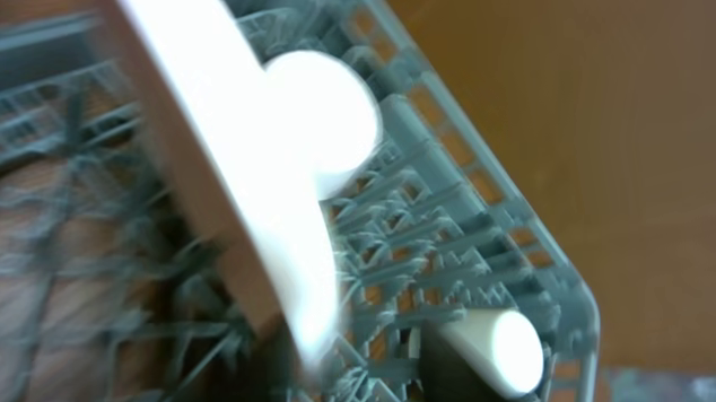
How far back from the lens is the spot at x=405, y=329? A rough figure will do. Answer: 0.32 m
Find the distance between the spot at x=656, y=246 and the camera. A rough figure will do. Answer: 0.44 m
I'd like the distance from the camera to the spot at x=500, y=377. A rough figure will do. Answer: 0.26 m
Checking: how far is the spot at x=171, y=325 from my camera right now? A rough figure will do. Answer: 0.23 m
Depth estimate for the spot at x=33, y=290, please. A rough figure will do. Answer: 0.20 m
